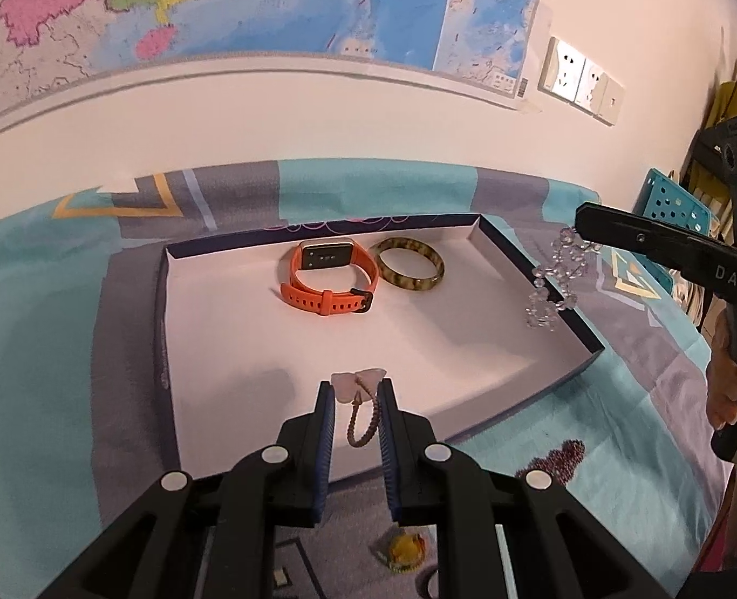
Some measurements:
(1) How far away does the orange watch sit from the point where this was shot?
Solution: 25.5 cm
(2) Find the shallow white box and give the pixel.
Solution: 221,336
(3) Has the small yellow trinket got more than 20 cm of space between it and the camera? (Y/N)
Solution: N
